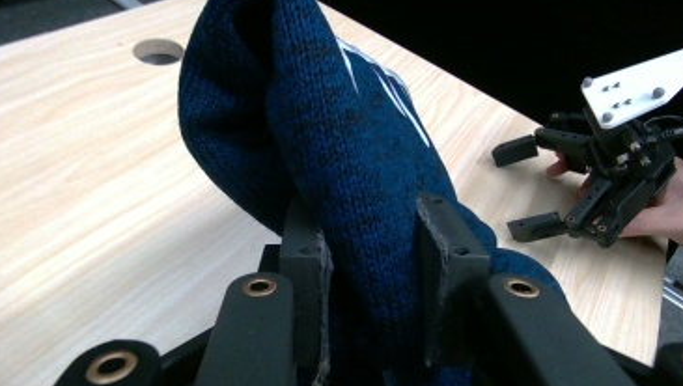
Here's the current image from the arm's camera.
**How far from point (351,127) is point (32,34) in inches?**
Looks like 71.7 in.

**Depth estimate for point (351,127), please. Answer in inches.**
I'd estimate 3.4 in.

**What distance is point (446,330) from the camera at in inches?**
Its depth is about 3.2 in.

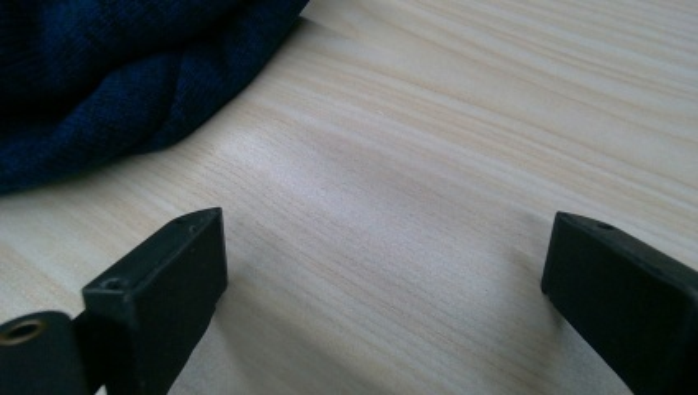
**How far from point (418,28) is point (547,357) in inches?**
Looks like 5.1 in.

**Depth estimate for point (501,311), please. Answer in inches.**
I'd estimate 3.9 in.

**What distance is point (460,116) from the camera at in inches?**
Its depth is about 5.1 in.

